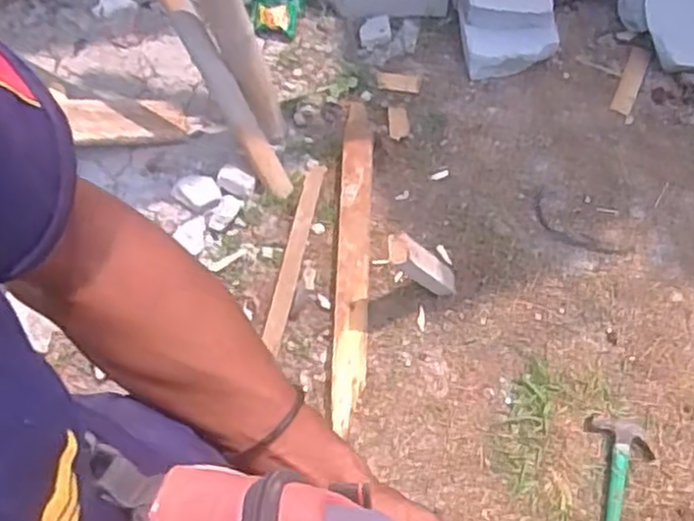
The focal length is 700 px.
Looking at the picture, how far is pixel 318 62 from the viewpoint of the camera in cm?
181.6

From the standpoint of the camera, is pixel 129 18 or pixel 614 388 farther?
pixel 129 18

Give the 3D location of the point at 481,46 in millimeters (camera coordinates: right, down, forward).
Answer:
(332, -517, 1703)

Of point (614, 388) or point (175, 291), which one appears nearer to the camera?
point (175, 291)

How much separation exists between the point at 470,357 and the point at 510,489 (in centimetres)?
27.6

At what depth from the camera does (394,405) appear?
54.77 inches

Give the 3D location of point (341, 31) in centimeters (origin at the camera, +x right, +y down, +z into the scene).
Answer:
(0.1, -57.4, 185.9)

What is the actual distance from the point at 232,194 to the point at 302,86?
1.119 feet

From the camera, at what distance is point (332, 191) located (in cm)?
167.7

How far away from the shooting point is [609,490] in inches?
49.92

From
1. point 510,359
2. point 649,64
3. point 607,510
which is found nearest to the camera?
point 607,510

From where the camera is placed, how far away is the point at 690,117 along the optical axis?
5.346 ft

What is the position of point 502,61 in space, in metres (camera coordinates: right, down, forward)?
(0.384, -0.487, 1.708)

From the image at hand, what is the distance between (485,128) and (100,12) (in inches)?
37.92

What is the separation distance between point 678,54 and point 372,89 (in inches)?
29.90

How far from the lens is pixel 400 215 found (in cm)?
160.0

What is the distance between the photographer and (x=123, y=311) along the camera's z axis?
418 mm

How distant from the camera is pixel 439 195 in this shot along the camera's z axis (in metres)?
1.615

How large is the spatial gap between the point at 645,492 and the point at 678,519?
81 millimetres

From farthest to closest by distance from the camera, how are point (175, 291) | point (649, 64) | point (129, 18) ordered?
point (129, 18) > point (649, 64) > point (175, 291)

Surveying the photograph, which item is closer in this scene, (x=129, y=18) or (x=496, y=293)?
(x=496, y=293)

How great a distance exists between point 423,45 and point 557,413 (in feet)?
3.248

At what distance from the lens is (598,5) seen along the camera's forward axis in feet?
5.837
